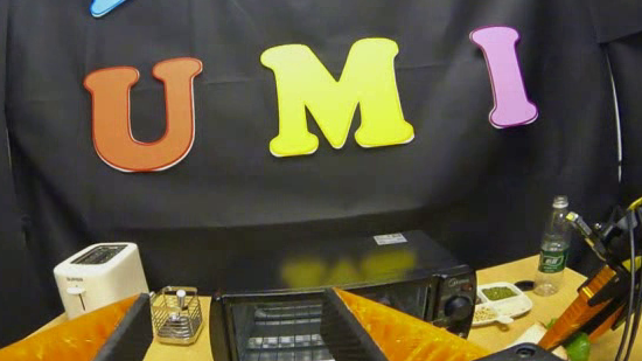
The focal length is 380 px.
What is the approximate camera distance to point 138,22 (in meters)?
0.753

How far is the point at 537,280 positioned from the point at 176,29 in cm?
99.0

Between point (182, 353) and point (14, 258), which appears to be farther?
point (14, 258)

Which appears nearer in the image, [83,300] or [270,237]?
[83,300]

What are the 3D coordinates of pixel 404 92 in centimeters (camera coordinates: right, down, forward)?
(19.7, -21.8, 81.8)

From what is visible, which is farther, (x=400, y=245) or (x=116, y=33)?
(x=116, y=33)

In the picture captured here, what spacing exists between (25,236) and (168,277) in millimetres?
397

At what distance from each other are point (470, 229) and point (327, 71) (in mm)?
542

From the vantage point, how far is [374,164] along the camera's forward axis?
81.3 cm

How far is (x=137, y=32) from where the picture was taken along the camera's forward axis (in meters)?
0.754

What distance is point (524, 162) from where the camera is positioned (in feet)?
2.797

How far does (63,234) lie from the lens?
77.9 centimetres

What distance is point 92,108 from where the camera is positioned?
0.743 metres

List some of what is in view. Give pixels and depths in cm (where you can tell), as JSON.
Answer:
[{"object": "small wire basket", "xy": [176, 314]}, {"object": "white toaster", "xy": [99, 275], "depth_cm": 51.1}, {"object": "electric oven", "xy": [287, 327], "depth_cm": 54.0}]

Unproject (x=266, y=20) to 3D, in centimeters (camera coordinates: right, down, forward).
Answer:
(-11.5, -42.3, 79.3)

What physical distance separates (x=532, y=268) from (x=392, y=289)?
495 mm

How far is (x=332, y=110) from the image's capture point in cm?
80.3

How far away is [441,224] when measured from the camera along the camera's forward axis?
0.839 metres
